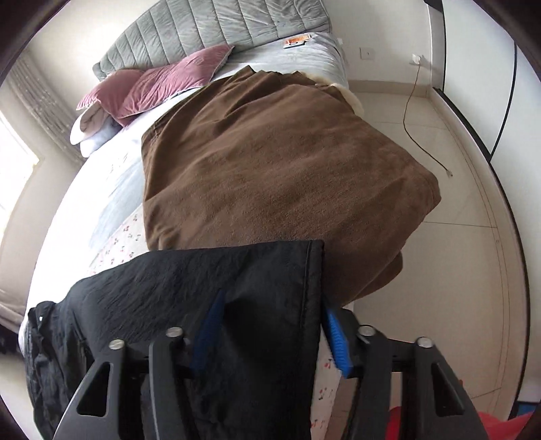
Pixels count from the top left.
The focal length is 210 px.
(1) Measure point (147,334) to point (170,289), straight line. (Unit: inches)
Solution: 1.7 in
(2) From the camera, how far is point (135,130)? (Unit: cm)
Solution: 72.6 cm
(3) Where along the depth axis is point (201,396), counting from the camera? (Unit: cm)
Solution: 8.9 cm
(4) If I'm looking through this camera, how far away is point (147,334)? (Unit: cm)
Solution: 13.0 cm
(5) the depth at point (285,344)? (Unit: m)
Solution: 0.098 m
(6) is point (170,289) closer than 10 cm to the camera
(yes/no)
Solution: No
